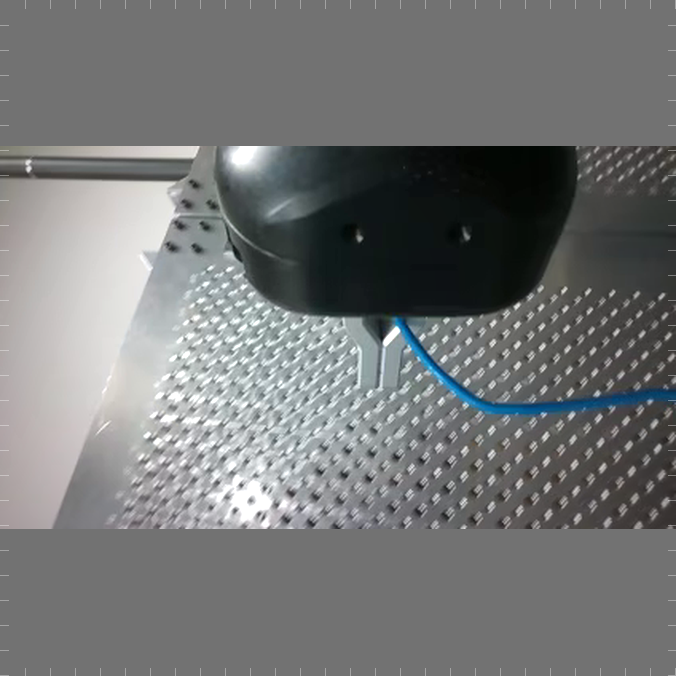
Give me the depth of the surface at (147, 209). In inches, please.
Somewhere near 23.0 inches.
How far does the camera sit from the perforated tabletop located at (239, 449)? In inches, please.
Approximately 15.9 inches.
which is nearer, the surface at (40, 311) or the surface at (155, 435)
It's the surface at (155, 435).
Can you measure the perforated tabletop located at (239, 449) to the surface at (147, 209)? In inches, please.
The distance is about 13.6 inches.
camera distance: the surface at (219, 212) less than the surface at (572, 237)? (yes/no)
no
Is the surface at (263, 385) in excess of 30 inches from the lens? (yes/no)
no
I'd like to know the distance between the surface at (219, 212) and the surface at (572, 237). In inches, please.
I get 14.2 inches.
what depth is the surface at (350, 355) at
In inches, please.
16.9 inches, roughly.
